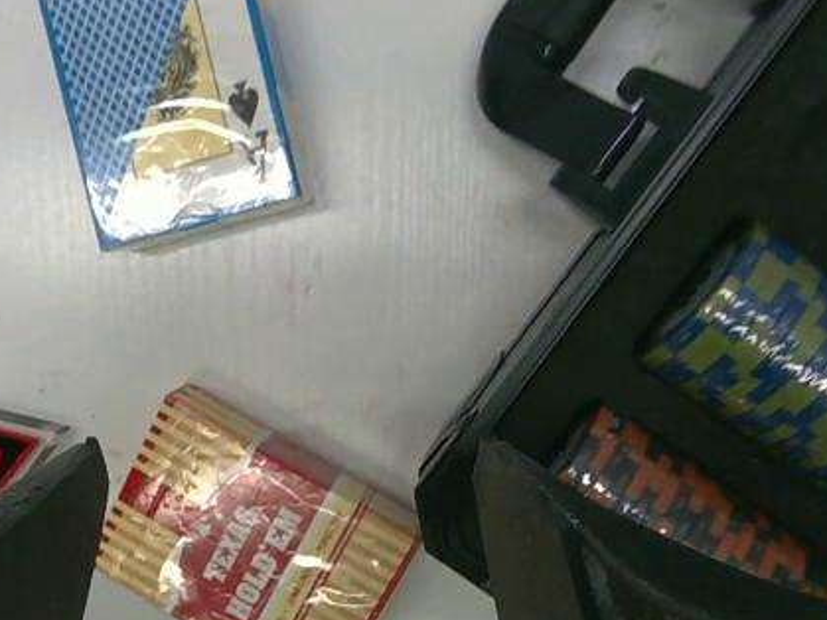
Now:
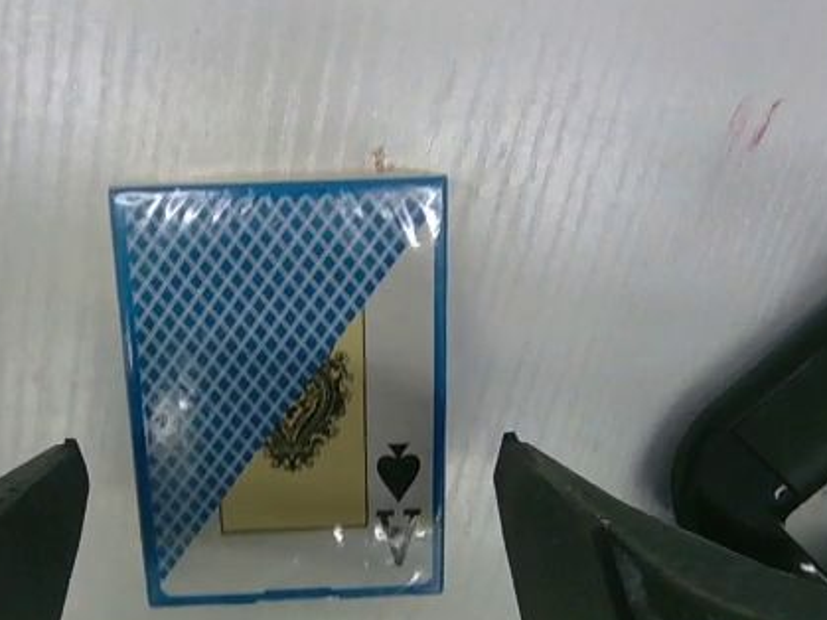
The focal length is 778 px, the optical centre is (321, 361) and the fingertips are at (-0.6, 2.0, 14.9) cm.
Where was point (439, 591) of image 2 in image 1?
[298, 196]
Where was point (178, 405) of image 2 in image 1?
[92, 91]
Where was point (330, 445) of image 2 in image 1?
[193, 94]
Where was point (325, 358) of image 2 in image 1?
[177, 31]
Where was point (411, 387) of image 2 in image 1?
[238, 37]
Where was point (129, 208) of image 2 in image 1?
out of view
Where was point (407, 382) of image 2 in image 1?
[234, 33]
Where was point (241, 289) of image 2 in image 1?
out of view
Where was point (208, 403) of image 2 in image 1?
[110, 84]
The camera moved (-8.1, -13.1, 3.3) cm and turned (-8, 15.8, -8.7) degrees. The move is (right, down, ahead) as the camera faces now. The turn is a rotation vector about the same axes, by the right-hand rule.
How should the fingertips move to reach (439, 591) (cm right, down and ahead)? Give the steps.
Same point in image 1: (298, 196)
Lens distortion: small
Without the rotation = (298, 196) rotated by (8, -15.8, 8.7) degrees = (108, 49)
Parallax in y = 49 − 591 = -542 px
Pixels from centre = 49 − 361 = -312 px
Depth = (focal length × move down − pixels from centre × move ahead) ÷ parallax = (778 × (-13.1) − (-312) × 3.3) ÷ (-542) = (-10191.8 − (-1029.6)) ÷ (-542) = -9162.2 ÷ (-542) = 16.9 cm
Right of the camera = (x − centre x) × depth ÷ focal length = (439 − 321) × 16.9 ÷ 778 = 2.6 cm
Down from the camera = (y − centre y) × depth ÷ focal length = (591 − 361) × 16.9 ÷ 778 = 5.0 cm
From the fingertips = (right, down, depth) − fingertips = (2.6, 5.0, 16.9) − (-0.6, 2.0, 14.9) = (3.2, 3.0, 2.0) cm
Is that point where the fingertips would close? no
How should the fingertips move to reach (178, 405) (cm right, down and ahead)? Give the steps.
Same point in image 1: (92, 91)
Lens distortion: small
Without the rotation = (92, 91) rotated by (8, -15.8, 8.7) degrees = (-130, -141)
Parallax in y = -141 − 405 = -546 px
Pixels from centre = -141 − 361 = -502 px
Depth = (focal length × move down − pixels from centre × move ahead) ÷ parallax = (778 × (-13.1) − (-502) × 3.3) ÷ (-546) = (-10191.8 − (-1656.6)) ÷ (-546) = -8535.2 ÷ (-546) = 15.6 cm
Right of the camera = (x − centre x) × depth ÷ focal length = (178 − 321) × 15.6 ÷ 778 = -2.9 cm
Down from the camera = (y − centre y) × depth ÷ focal length = (405 − 361) × 15.6 ÷ 778 = 0.9 cm
From the fingertips = (right, down, depth) − fingertips = (-2.9, 0.9, 15.6) − (-0.6, 2.0, 14.9) = (-2.3, -1.1, 0.7) cm
Is that point where the fingertips would close? maybe
